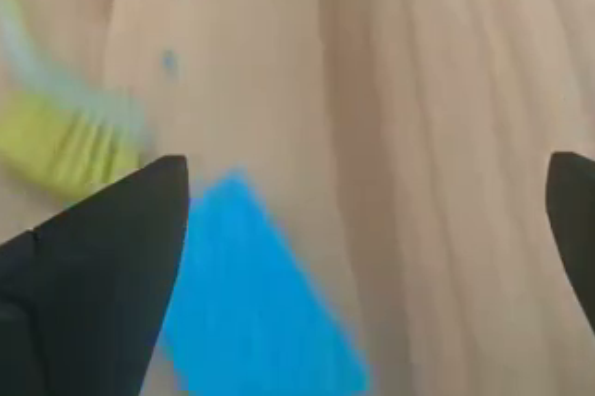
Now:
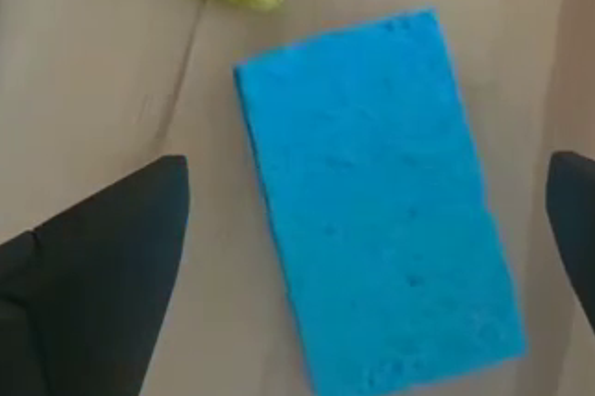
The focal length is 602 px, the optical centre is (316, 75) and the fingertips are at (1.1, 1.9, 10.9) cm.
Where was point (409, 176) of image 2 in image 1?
[256, 282]
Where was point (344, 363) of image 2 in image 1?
out of view
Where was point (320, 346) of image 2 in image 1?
out of view
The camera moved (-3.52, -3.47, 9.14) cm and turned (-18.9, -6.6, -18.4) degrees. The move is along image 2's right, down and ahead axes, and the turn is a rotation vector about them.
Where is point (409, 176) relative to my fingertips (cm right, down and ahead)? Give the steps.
Match in image 1: (256, 282)
Lens distortion: small
With the camera's turn undone = (256, 282) rotated by (18.9, 6.6, 18.4) degrees = (298, 61)
Disparity in y = 61 - 176 = -115 px
Pixels from centre = 61 - 75 = -14 px
Depth = (focal length × move down - pixels from centre × move ahead) / disparity = (602 × (-3.47) - (-14) × 9.14) / (-115) = (-2088.94 - (-127.96)) / (-115) = -1960.98 / (-115) = 17.1 cm
Right of the camera = (x - centre x) × depth / focal length = (409 - 316) × 17.1 / 602 = 2.6 cm
Down from the camera = (y - centre y) × depth / focal length = (176 - 75) × 17.1 / 602 = 2.9 cm
From the fingertips = (right, down, depth) - fingertips = (2.6, 2.9, 17.1) - (1.1, 1.9, 10.9) = (1.5, 1.0, 6.2) cm
Between the fingers? no
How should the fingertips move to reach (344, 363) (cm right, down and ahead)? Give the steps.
Match in image 1: out of view, so can't triangulate
Depth ≈ 16.3 cm
Right of the camera = (x - centre x) × depth / focal length = (344 - 316) × 16.3 / 602 = 0.8 cm
Down from the camera = (y - centre y) × depth / focal length = (363 - 75) × 16.3 / 602 = 7.8 cm
From the fingertips = (right, down, depth) - fingertips = (0.8, 7.8, 16.3) - (1.1, 1.9, 10.9) = (-0.3, 5.9, 5.4) cm
Between the fingers? no
